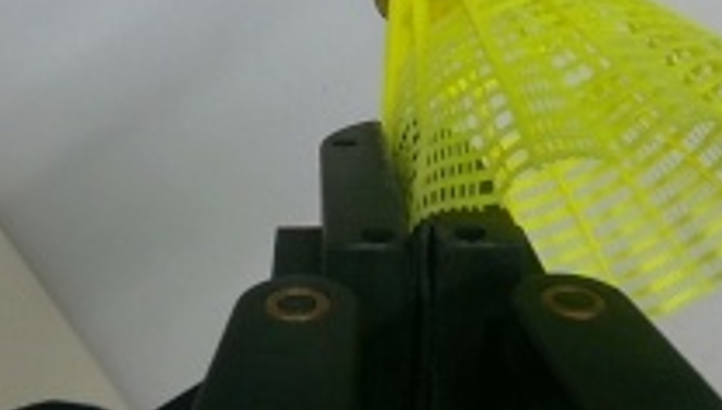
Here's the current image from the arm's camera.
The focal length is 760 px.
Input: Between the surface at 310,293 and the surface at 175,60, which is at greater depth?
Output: the surface at 175,60
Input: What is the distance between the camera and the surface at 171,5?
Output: ~24.6 cm
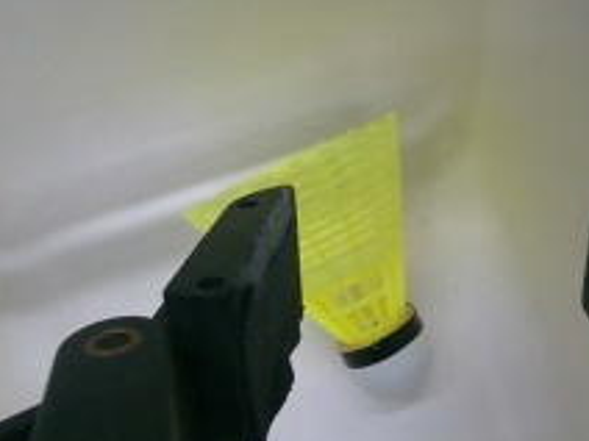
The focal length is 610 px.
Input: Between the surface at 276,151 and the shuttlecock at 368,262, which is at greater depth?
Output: the surface at 276,151
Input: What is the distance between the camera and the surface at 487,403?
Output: ~19.0 cm
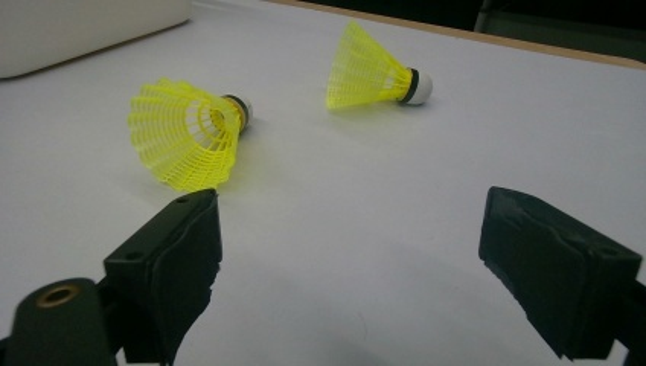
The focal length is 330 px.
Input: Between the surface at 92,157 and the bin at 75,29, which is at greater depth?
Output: the bin at 75,29
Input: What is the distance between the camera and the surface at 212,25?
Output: ~41.8 cm
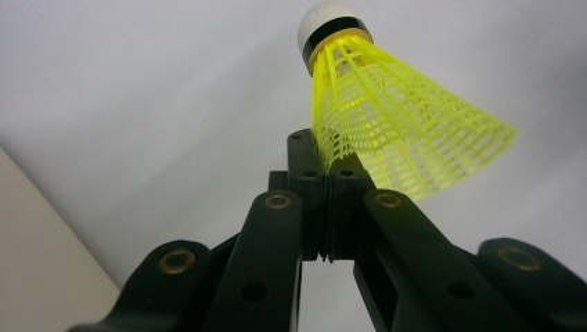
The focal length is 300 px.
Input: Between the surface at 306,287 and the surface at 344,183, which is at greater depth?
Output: the surface at 306,287
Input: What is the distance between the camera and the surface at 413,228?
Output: ~6.7 cm
